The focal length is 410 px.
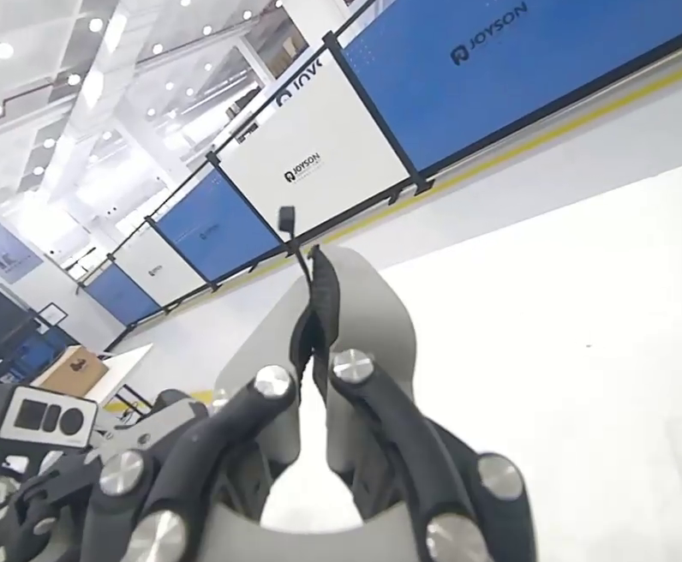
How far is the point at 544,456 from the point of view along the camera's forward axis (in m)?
0.271

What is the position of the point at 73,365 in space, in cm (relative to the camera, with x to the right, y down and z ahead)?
(-101.8, 32.4, 141.4)

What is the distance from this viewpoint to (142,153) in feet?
19.325

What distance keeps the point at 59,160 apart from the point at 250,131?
182.97 inches

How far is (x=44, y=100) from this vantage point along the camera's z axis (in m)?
5.498

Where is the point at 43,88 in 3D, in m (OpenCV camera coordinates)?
(-4.373, -2.835, 5.456)

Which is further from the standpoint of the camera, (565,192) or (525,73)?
(525,73)

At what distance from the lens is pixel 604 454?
0.820ft

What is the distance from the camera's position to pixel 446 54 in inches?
81.08

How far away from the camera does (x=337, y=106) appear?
95.03 inches

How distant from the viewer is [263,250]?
3282 millimetres

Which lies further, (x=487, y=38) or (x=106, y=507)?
(x=487, y=38)

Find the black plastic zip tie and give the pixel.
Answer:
(285,217)

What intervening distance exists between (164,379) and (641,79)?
3185mm

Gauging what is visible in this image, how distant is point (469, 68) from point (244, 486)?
2402mm

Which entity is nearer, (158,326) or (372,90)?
(372,90)

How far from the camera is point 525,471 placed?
27.0 centimetres

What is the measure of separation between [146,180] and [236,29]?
282.1 cm
